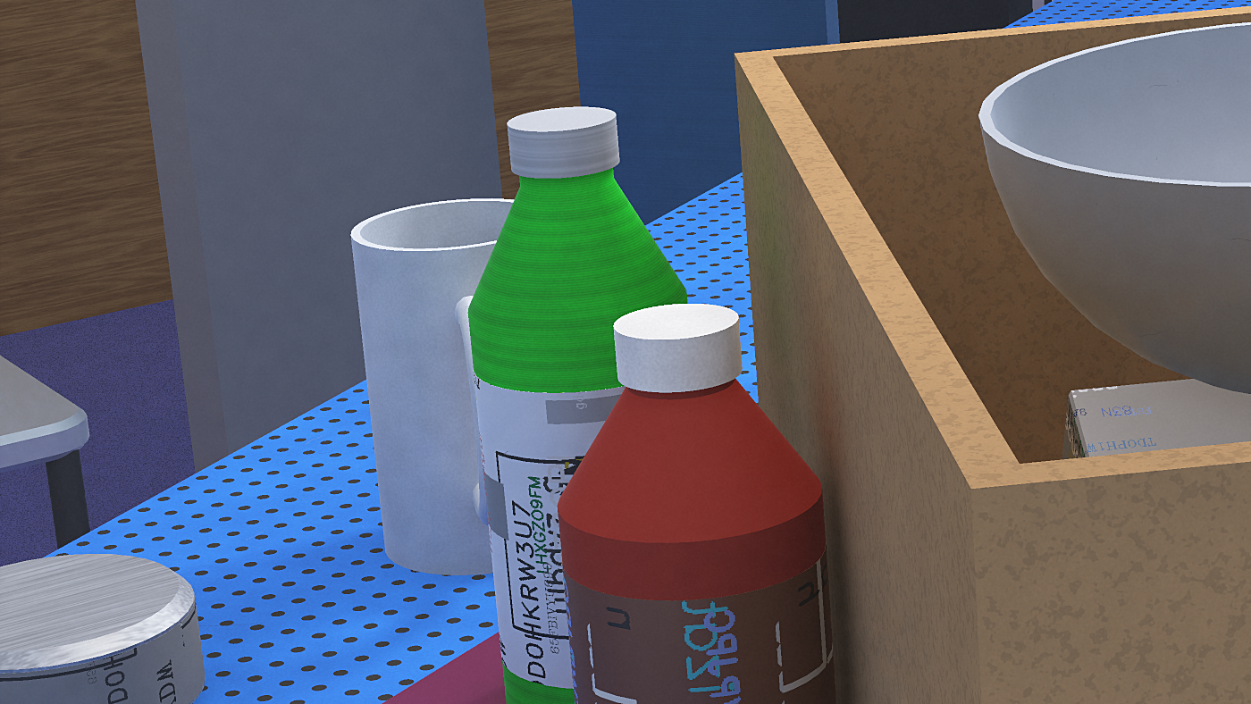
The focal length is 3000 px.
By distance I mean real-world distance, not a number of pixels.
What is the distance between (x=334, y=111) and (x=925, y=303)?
2283mm

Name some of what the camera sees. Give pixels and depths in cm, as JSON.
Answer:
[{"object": "bottle", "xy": [693, 533], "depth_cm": 69.8}]

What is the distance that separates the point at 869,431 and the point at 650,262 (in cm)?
18.4

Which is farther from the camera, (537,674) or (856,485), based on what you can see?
(537,674)

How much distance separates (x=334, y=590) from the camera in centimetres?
97.1

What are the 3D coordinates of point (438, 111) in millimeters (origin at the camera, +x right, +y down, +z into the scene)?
(-208, -267, 3328)

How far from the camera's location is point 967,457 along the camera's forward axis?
529 millimetres

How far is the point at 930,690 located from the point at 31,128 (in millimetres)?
3882

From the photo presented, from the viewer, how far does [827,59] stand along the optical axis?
34.95 inches

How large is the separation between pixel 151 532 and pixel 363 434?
11.4 cm

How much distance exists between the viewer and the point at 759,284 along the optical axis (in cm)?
88.3

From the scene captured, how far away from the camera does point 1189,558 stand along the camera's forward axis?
519mm

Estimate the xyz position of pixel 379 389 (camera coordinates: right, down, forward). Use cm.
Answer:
(-8.0, 1.2, 97.2)

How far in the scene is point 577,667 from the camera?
72.9 centimetres

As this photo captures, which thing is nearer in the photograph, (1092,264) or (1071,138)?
(1092,264)

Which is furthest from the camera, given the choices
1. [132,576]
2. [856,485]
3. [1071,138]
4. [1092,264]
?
[132,576]

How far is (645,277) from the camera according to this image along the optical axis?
0.817 meters

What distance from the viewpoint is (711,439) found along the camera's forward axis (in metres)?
0.705
